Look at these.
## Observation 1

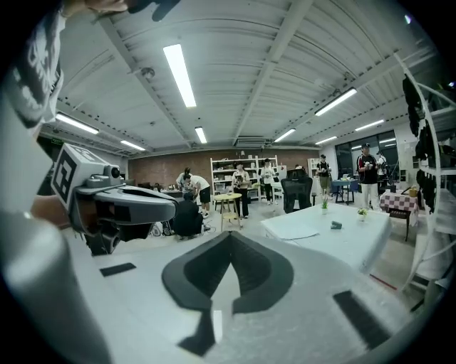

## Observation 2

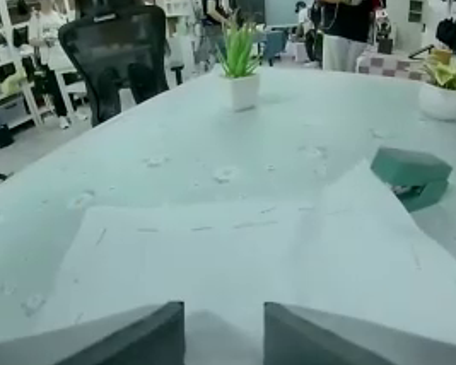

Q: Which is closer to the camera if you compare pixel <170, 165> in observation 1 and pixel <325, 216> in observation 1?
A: pixel <325, 216> in observation 1
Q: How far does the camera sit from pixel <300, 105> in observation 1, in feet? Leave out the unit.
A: 8
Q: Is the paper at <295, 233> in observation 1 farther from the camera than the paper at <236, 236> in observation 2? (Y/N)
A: Y
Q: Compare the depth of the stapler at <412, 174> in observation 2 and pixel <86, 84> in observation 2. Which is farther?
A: pixel <86, 84> in observation 2
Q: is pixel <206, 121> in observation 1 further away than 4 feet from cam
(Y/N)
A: Y
